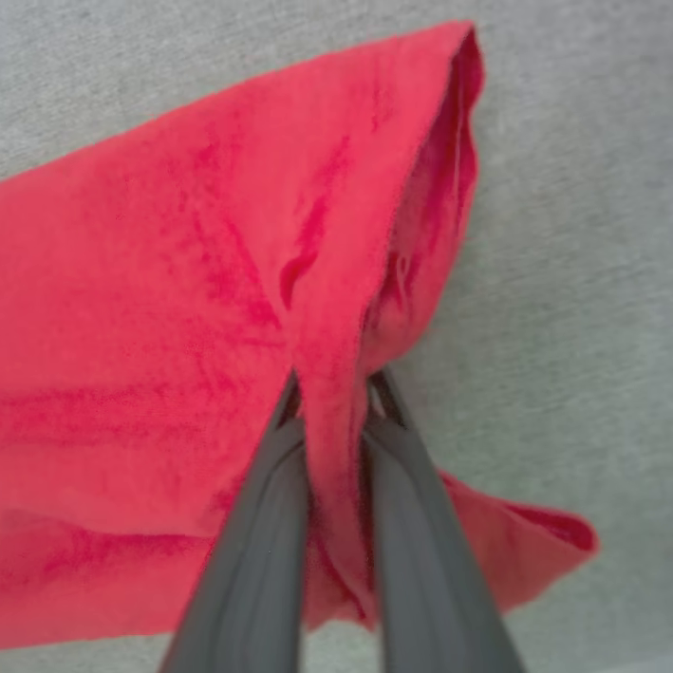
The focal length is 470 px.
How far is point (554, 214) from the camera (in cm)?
12.7
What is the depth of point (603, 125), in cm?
12.6
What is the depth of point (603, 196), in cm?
12.6
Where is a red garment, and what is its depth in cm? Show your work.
Position in the image: (41, 346)
Endpoints: (87, 148), (129, 635)
Apparent span = sqrt((129 - 87)**2 + (635 - 148)**2) = 489 px
Physical span ~ 15.0 cm
Depth = focal length * physical span / apparent span = 470 * 15.0 / 489 = 14.4 cm
